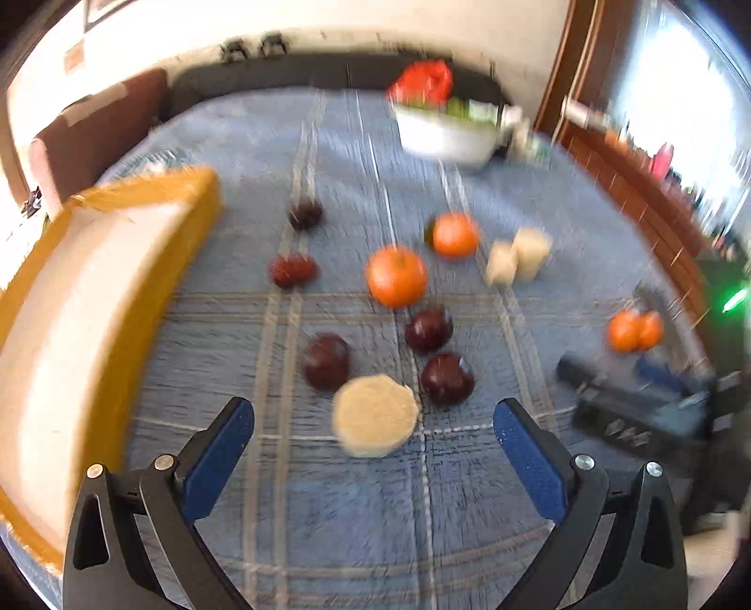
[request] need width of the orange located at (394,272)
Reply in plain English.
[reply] About 3.7 cm across.
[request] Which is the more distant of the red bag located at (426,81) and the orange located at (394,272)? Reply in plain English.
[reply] The red bag.
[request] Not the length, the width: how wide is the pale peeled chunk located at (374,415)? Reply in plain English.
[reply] It's about 3.5 cm across.
